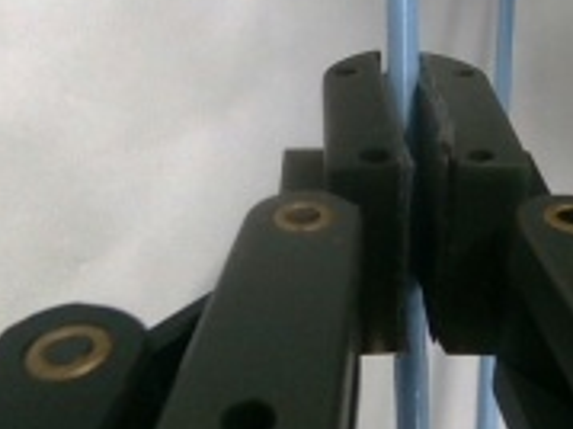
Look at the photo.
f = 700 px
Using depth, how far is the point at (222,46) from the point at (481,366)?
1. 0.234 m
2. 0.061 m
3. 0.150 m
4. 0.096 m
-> 4
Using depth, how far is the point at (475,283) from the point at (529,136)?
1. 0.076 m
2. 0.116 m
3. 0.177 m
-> 2
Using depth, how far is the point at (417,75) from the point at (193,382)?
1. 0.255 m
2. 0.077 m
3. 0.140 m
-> 2
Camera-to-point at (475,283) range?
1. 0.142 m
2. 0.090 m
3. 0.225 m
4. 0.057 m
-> 2
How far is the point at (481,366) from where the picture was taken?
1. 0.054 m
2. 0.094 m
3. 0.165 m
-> 3
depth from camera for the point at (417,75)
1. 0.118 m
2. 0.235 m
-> 1
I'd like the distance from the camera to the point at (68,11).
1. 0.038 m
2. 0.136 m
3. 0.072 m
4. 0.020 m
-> 2
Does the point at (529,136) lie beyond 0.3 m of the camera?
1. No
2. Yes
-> 1
